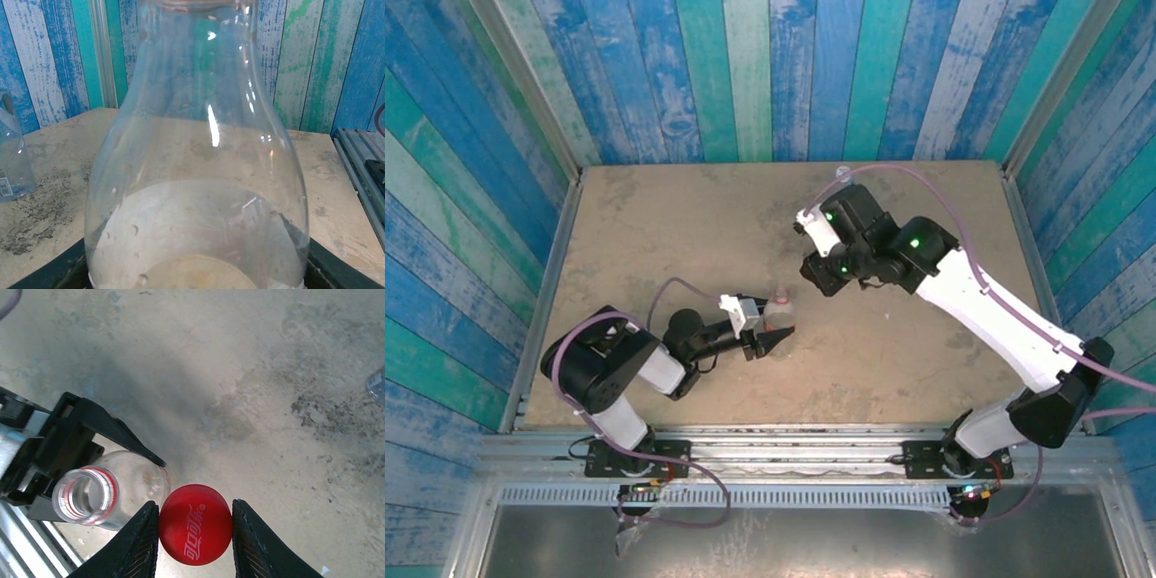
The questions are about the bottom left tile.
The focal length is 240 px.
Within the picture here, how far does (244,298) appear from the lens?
0.406m

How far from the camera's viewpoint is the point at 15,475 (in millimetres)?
165

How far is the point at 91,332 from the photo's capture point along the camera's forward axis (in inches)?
16.35

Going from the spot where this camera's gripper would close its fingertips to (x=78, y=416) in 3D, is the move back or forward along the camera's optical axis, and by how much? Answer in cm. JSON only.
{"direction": "forward", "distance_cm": 9.0}

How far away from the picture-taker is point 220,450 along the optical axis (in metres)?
0.357

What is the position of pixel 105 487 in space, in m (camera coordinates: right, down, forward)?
(-0.046, 0.029, 0.124)

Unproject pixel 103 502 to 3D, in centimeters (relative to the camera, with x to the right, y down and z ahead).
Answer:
(-4.6, 3.6, 12.1)

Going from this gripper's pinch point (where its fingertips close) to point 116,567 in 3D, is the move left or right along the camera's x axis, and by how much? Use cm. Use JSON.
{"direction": "left", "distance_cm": 1.9}

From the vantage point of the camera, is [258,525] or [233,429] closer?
[258,525]

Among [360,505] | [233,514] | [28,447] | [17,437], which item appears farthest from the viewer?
[360,505]

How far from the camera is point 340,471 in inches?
13.31

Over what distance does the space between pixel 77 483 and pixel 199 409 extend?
26.6 centimetres

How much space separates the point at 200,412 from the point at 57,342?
0.289 metres

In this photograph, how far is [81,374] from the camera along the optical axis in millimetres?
400

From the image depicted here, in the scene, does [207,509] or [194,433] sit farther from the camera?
[194,433]

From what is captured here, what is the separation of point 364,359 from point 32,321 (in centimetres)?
57.7

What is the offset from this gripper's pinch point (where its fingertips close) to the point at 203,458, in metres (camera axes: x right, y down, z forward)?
(0.014, 0.006, 0.261)

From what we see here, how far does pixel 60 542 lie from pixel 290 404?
40.6 cm

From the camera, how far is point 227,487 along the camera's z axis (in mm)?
345

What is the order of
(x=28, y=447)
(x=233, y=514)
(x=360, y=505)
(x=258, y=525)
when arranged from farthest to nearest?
(x=360, y=505) → (x=28, y=447) → (x=233, y=514) → (x=258, y=525)

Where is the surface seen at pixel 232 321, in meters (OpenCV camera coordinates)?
(0.068, -0.188, 0.399)

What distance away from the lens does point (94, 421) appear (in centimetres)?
18.7

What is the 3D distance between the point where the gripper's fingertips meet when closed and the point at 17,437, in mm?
110

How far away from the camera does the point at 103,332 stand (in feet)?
1.356

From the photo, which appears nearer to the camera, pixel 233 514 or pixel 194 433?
pixel 233 514

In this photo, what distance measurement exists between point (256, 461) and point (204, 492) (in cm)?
26.8

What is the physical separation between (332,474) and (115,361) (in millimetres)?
385
